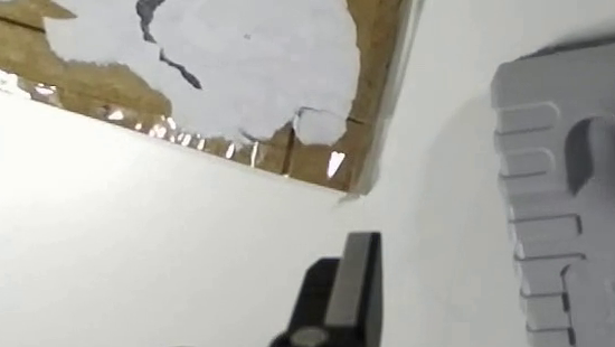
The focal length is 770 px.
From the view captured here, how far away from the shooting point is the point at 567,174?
0.597 feet

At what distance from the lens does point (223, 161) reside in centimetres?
27.9

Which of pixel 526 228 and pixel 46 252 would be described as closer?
pixel 526 228

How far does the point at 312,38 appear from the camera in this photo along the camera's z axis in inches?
9.79

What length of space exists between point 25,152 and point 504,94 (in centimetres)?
19.1

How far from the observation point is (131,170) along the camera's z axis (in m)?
0.29

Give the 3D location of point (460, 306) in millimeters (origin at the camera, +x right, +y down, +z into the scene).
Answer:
(54, 47, 265)

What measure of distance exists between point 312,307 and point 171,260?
0.585ft

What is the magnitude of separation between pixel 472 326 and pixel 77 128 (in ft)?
0.52

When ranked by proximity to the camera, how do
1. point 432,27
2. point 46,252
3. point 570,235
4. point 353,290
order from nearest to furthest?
point 353,290, point 570,235, point 432,27, point 46,252

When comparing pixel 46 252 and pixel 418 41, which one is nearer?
pixel 418 41

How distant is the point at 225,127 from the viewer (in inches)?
10.65

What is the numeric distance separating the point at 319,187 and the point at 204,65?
5.6 cm

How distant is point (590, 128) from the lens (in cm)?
18.3

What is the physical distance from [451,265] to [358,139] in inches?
2.15

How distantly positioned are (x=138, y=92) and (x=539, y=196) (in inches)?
5.96

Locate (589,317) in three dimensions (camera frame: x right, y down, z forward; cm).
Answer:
(7.3, 3.7, 18.9)

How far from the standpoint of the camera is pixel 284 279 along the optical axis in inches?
11.27

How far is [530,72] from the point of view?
197mm

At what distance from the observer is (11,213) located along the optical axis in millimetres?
318

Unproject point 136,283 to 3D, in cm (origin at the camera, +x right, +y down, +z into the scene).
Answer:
(-6.4, 4.2, 31.0)

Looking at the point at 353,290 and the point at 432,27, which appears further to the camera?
the point at 432,27

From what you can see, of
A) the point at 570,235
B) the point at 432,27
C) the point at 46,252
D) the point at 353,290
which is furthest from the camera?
the point at 46,252
